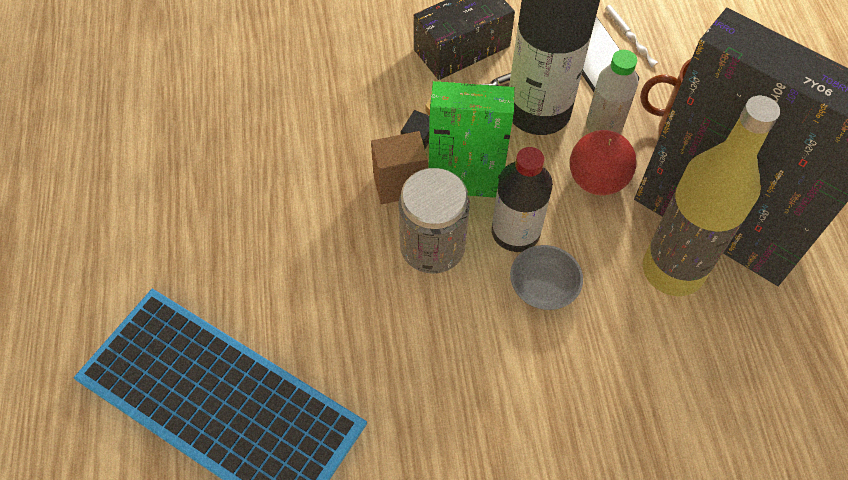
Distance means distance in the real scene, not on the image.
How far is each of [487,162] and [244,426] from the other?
16.01 inches

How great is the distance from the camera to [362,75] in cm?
116.2

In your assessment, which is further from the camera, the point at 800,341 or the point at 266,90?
the point at 266,90

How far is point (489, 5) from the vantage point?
44.67 inches

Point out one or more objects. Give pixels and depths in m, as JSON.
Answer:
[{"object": "keyboard", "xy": [218, 398], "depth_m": 0.913}, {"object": "box", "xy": [396, 163], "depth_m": 0.992}]

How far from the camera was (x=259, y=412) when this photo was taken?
905 millimetres

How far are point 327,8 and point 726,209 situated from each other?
26.16 inches

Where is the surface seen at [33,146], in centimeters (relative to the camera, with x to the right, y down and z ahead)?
(-50.9, -12.2, 109.7)

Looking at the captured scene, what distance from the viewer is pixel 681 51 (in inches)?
46.78

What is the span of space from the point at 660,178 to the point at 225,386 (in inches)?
21.83

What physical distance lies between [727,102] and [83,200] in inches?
30.18

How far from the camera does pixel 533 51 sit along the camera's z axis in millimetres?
989

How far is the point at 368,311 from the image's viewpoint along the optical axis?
38.64 inches

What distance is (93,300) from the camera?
986 millimetres

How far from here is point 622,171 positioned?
39.77 inches

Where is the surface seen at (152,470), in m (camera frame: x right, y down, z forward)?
(-0.286, 0.243, 0.887)

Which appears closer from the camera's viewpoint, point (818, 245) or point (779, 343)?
point (779, 343)

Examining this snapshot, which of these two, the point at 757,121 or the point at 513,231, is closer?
the point at 757,121
